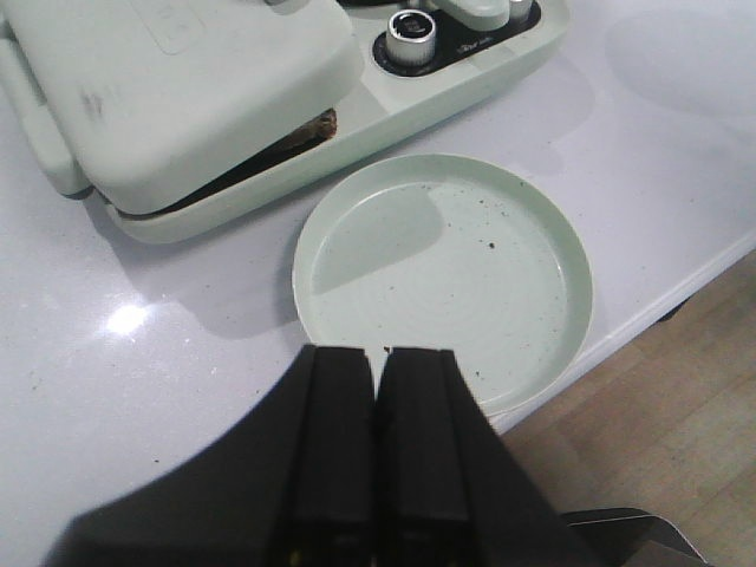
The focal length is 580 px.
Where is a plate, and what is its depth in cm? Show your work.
Location: (429, 251)
Edges: (304, 225), (588, 324)
Size in the image = √((588 − 304)² + (324 − 225)²) = 301 px
Real size ≈ 18.4 cm
Distance from the camera = focal length × real size ÷ size in the image = 580 × 18.4 ÷ 301 = 35.5 cm
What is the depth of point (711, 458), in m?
1.040
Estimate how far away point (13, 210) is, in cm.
39.5
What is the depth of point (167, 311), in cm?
36.1
